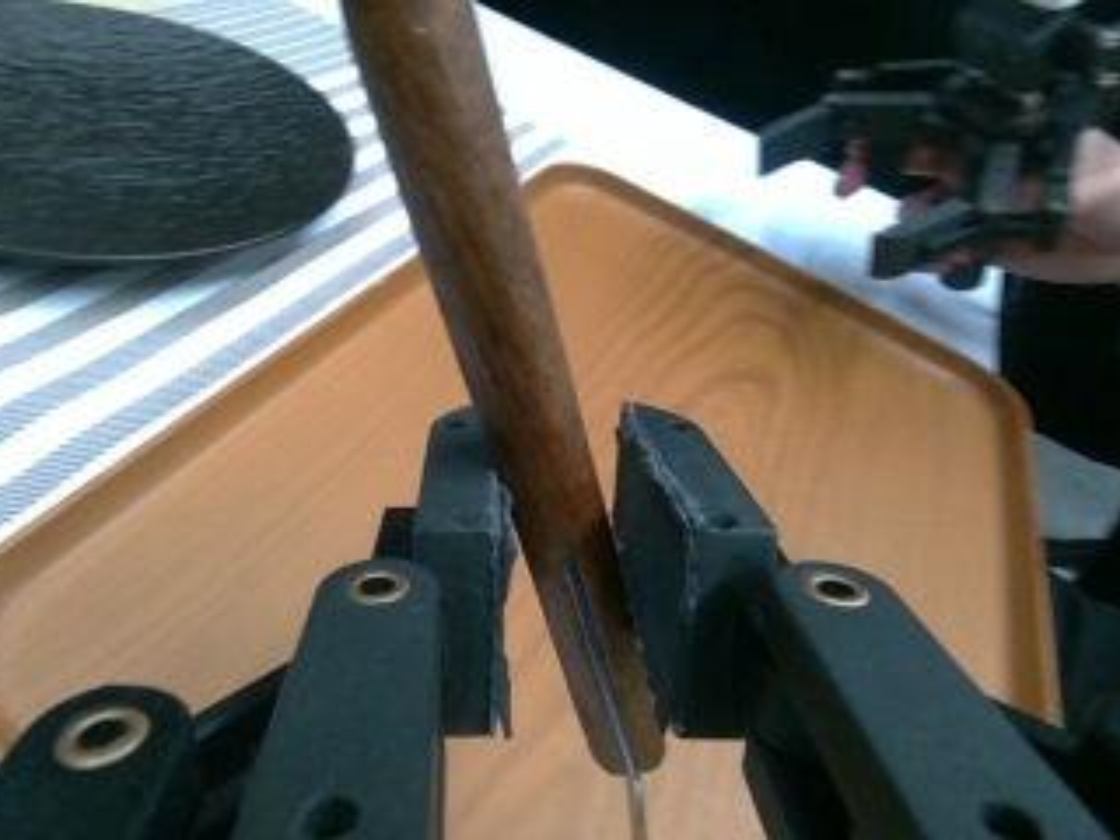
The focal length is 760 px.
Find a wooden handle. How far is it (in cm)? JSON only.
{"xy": [414, 36], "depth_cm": 6.7}
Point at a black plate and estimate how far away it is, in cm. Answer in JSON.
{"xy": [33, 131], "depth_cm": 30.9}
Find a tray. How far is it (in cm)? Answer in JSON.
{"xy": [152, 586], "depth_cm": 19.0}
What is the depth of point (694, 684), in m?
0.08
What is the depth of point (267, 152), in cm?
33.9
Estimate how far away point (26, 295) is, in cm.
25.5
